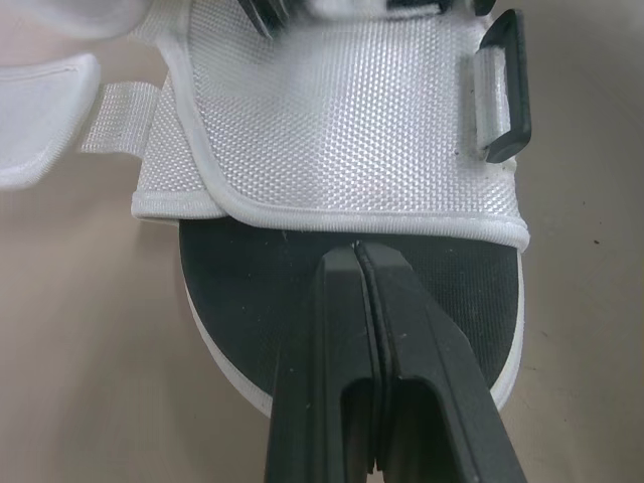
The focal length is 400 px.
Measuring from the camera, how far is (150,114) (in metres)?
0.12

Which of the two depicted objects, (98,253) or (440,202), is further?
(98,253)

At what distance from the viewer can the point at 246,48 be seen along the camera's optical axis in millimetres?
116

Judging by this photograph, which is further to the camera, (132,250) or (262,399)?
(132,250)

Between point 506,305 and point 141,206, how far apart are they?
0.10m

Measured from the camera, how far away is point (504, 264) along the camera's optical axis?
4.06 inches

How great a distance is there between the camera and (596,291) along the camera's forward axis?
0.377 feet

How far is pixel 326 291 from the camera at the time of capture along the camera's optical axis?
6.7 cm

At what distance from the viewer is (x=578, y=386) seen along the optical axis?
103 millimetres

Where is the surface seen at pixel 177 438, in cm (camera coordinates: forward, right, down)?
(10.9, -4.1, 5.5)

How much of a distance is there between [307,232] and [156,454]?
7.5 centimetres

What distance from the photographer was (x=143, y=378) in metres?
0.12

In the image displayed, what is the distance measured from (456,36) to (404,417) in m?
0.10

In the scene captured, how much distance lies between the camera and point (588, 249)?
121 mm

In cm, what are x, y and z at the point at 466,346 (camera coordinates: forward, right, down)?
(6.2, 2.3, 1.7)

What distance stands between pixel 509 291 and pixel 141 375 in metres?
0.11

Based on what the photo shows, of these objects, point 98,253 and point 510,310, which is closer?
point 510,310

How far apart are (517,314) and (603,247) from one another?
0.04 metres

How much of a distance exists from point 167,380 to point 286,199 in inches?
2.60

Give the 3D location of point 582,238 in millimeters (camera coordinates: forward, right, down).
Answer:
(122, 81, 0)

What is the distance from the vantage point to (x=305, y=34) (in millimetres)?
113
